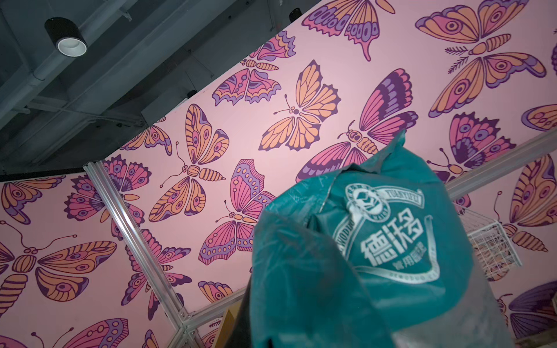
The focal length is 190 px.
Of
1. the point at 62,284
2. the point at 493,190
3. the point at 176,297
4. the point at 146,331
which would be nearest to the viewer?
the point at 62,284

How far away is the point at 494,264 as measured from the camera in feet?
1.61

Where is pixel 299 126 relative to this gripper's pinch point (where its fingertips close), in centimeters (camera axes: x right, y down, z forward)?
(8.0, -16.6, 44.0)

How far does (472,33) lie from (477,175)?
30.7 centimetres

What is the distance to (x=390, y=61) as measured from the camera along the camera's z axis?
1.594 ft

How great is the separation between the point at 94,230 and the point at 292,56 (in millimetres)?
710

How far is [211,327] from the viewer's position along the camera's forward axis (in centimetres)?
61.6

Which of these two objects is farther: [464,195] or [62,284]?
[464,195]

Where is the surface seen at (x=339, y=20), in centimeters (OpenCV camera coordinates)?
(17.8, -35.9, 49.5)

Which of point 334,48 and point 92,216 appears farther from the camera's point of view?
point 92,216

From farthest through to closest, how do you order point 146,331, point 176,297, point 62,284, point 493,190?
point 176,297, point 146,331, point 493,190, point 62,284

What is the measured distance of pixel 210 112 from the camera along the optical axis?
22.37 inches

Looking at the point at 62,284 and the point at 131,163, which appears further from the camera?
the point at 131,163

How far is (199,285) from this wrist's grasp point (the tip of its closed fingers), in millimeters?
634

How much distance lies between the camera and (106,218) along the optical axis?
596 millimetres

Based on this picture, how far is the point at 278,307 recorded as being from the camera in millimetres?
66

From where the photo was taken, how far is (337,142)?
1.717 feet

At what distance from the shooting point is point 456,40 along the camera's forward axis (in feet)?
1.51

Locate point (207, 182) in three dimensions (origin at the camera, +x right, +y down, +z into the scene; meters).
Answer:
(-0.188, 0.033, 0.590)

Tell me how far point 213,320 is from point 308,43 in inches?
31.50

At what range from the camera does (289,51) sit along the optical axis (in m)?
0.52

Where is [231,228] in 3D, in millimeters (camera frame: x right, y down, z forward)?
(-116, 162, 588)

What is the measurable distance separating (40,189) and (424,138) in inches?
38.35

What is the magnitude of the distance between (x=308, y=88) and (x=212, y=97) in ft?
0.90

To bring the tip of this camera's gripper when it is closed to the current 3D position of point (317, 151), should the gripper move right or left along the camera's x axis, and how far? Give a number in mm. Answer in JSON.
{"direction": "right", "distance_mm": 129}

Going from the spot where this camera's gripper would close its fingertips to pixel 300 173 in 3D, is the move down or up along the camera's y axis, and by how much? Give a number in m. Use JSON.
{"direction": "up", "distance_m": 0.044}

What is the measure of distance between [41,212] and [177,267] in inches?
14.04
